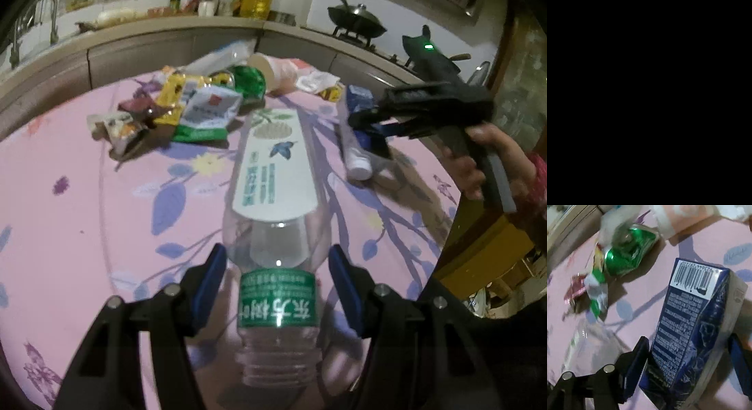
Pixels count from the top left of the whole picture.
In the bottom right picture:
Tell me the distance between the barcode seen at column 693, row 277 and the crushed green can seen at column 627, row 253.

About 17.2 centimetres.

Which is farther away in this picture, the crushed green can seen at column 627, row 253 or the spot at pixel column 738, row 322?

The crushed green can seen at column 627, row 253.

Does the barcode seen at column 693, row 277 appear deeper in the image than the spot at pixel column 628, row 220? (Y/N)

N.

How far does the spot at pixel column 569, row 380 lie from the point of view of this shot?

About 7.6 centimetres.

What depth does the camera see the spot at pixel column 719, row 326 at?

About 8.4 centimetres.

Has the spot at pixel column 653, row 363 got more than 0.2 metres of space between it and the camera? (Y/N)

N.

